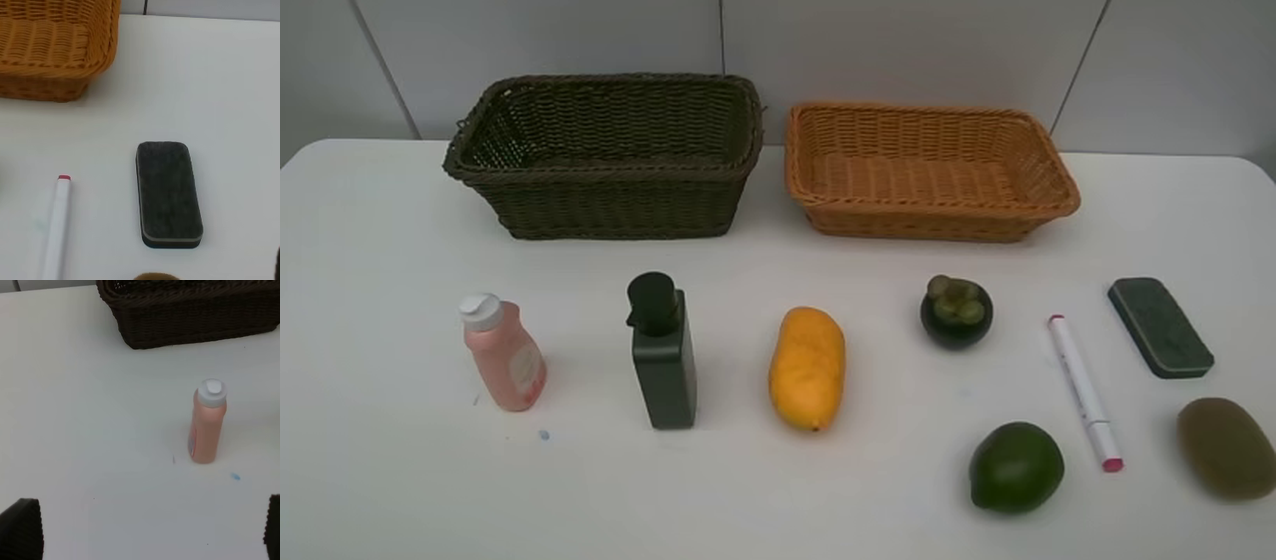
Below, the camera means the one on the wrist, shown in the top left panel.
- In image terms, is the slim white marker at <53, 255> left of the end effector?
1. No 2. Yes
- 2
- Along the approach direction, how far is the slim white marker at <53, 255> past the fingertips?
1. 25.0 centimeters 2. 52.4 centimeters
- 1
